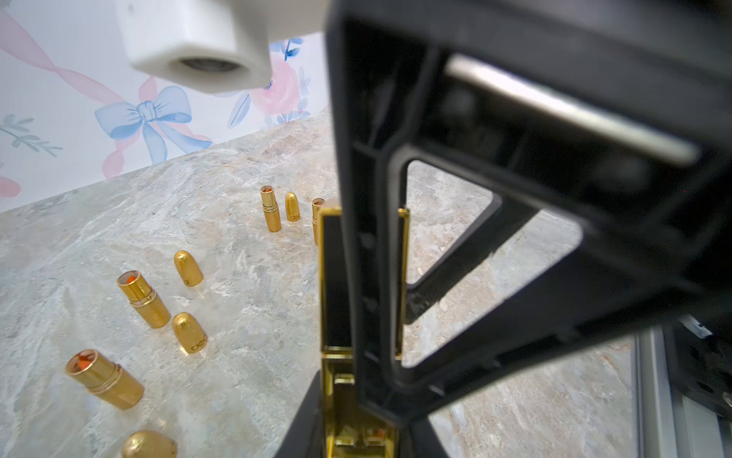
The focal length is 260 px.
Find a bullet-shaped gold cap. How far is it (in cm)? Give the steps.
Pixel: (186, 266)
Edges: (179, 250), (196, 284)
Size in the image = √((196 - 179)² + (284 - 250)²) = 38 px
Real size ≈ 4.0 cm
Distance = focal length × real size / size in the image = 260 × 4.0 / 38 = 27.4 cm
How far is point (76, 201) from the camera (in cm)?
38.9
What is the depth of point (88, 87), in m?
0.395
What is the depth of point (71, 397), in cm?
20.5
